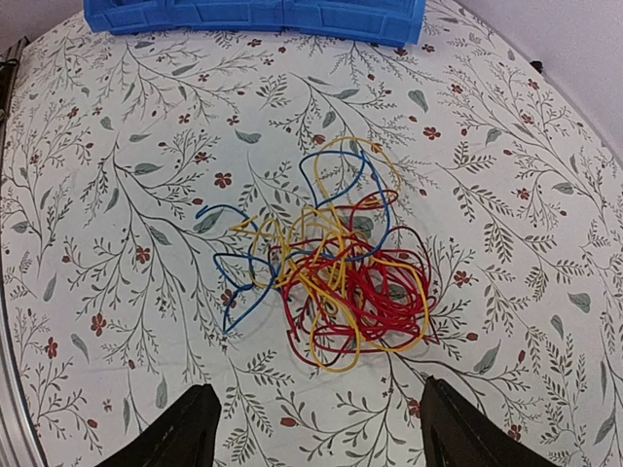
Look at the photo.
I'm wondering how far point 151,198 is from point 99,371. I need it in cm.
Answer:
15.9 centimetres.
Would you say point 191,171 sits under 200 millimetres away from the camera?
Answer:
No.
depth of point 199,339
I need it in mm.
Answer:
232 millimetres.
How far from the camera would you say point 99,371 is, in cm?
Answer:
21.9 centimetres.
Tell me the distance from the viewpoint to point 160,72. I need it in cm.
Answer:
34.3 centimetres.
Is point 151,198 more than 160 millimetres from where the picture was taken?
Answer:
Yes.
